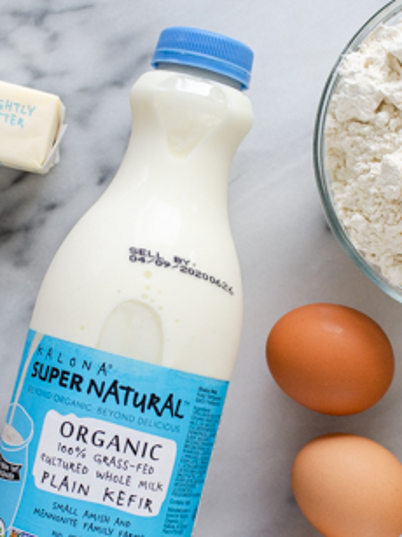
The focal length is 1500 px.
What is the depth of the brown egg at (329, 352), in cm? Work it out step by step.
Opposite edges: (266, 359), (393, 359)
Real size ≈ 5.9 cm
Apparent size = 393 − 266 = 127 px
Distance from the camera = focal length × real size / apparent size = 1500 × 5.9 / 127 = 69.7 cm
